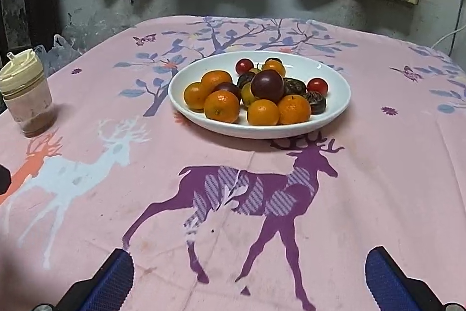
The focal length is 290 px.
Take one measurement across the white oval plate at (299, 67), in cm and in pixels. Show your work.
Actual span: about 24.6 cm
Edges: (168, 92), (350, 96)
Span in the image = sqrt((350 - 168)^2 + (96 - 92)^2) = 182 px
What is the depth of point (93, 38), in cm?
107.2
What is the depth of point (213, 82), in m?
0.385
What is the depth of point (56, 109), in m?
0.414
